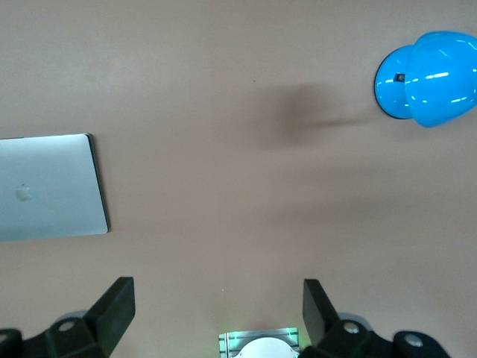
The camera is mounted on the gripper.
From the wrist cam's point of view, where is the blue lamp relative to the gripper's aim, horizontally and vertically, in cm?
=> 24.0cm to the right, then 16.4cm up.
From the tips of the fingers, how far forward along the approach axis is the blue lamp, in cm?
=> About 19.9cm.
